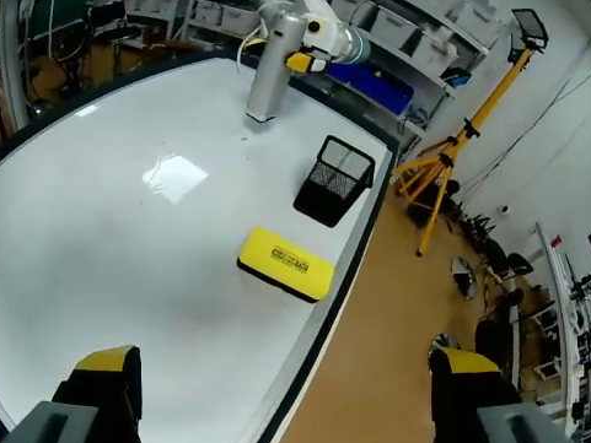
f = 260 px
Of the spot at [162, 439] and the eraser at pixel [284, 265], the more remote from the camera is the eraser at pixel [284, 265].
The eraser at pixel [284, 265] and the spot at [450, 58] are 181 centimetres apart.
Looking through the camera, the spot at [488, 103] is about 125 centimetres away.
The distance between the lens and the spot at [377, 356] is 112 centimetres.
A straight line from the spot at [488, 103] to the spot at [377, 356] would be 173 centimetres long.
The spot at [182, 36] is more remote from the camera than the spot at [338, 266] by 151 centimetres.
From the camera's viewpoint, the farther of the spot at [105, 198] and the spot at [450, 58] is the spot at [450, 58].
Between the spot at [182, 36] and the spot at [105, 198], the distance is 253 centimetres.
